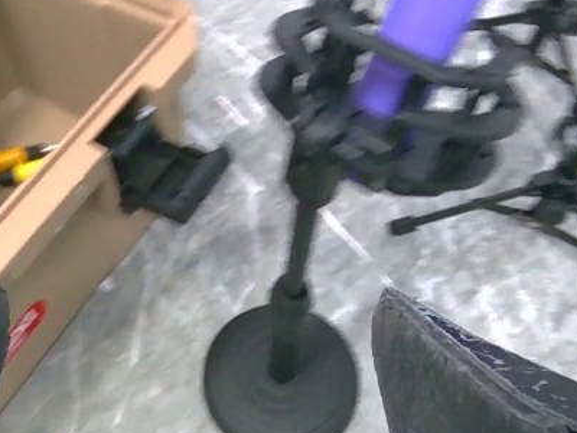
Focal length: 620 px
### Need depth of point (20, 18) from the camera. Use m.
0.468

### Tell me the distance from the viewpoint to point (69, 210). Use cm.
32.6

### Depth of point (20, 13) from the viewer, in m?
0.463

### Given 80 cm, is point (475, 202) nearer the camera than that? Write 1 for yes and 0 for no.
1

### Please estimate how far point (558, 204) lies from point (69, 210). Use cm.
33.0

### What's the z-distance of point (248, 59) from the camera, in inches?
23.9

